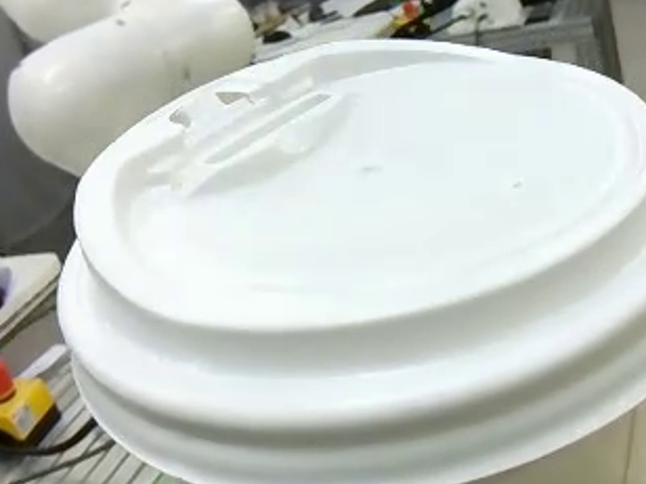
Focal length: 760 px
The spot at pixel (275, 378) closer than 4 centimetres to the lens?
No
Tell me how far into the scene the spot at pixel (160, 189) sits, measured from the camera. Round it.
About 9 centimetres.
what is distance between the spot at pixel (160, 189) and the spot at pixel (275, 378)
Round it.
Looks like 4 centimetres.
